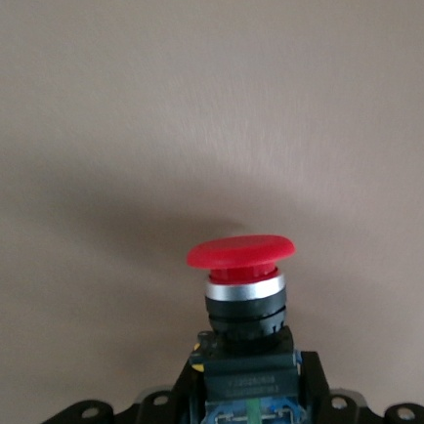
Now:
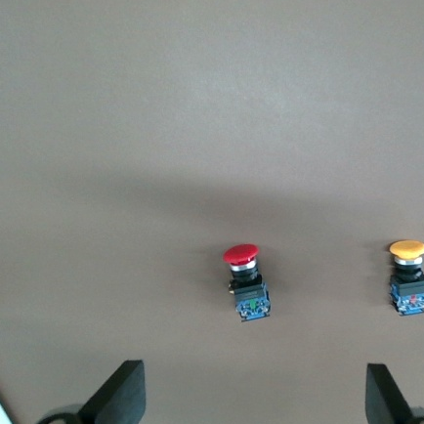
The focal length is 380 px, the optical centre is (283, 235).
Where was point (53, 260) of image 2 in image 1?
out of view
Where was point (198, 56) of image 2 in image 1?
[193, 83]
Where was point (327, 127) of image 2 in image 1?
[390, 268]
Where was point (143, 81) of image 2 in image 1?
[67, 98]
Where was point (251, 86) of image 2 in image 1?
[277, 164]
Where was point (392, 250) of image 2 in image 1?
out of view
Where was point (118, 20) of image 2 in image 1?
out of view
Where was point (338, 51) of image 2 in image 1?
out of view
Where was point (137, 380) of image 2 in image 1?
on the gripper
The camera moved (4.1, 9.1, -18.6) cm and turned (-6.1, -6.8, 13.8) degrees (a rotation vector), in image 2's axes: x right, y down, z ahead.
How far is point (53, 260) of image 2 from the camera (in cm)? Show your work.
In image 1: out of view, so can't triangulate
Depth ≈ 40.6 cm
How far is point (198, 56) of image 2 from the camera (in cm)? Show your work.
In image 1: (193, 83)
Lens distortion: small
Corrected for the turn = (193, 83) rotated by (6.1, 6.8, -13.8) degrees = (197, 61)
Disparity in y = 61 − 56 = 5 px, too small to triangulate
Depth ≈ 37.1 cm
